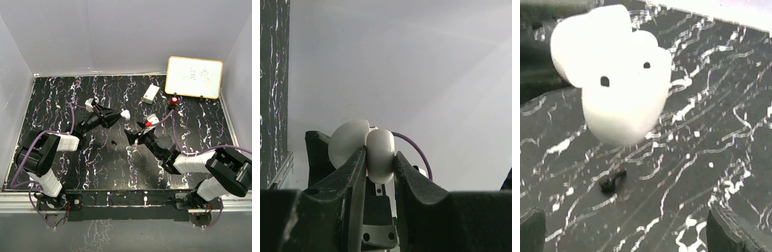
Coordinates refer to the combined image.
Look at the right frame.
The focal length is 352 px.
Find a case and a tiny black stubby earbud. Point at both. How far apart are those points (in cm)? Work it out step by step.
Case: at (615, 77), depth ≈ 12.2 cm
Tiny black stubby earbud: at (612, 182), depth ≈ 34.6 cm
Difference in the image plane ≈ 4.7 cm
Depth difference = 34.6 - 12.2 = 22.4 cm
Straight-line distance = √(difference in the image plane² + depth difference²) = √(4.7² + 22.4²) = 22.9 cm
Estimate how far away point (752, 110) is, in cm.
41.6
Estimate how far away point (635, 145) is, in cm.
39.0
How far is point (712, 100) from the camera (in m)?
0.433
